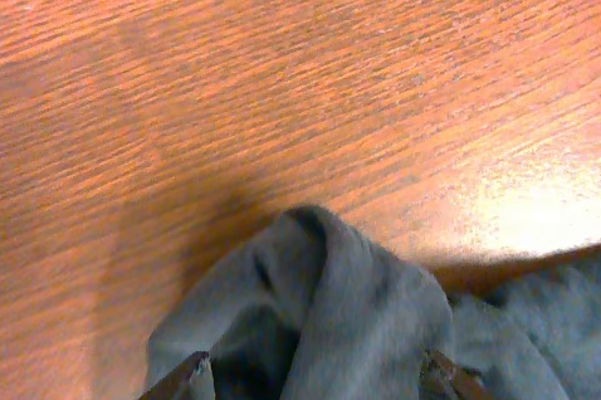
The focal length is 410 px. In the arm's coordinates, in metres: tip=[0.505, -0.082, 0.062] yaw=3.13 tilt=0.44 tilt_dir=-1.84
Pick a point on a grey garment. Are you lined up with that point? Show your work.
Grey garment: at (316, 316)
Spot straight below the gripper: (303, 331)
Error right in the picture ≈ 0.004 m
Error up in the picture ≈ 0.004 m
Picture right, in the arm's axes = (cos(yaw), sin(yaw)) = (cos(3.13), sin(3.13)) = (-1.000, 0.012)
Picture up, in the arm's axes = (-sin(yaw), cos(yaw)) = (-0.012, -1.000)
Move = error right * picture right + error up * picture up = 0.004 * (-1.000, 0.012) + 0.004 * (-0.012, -1.000) = (-0.004, -0.004) m
Goal = tip + move = (0.505, -0.082) + (-0.004, -0.004) = (0.501, -0.086) m
Length of the move = sqrt((-0.004)^2 + (-0.004)^2) = 0.006 m
Lined up (within 0.02 m)? 0.006 < 0.02, so yes
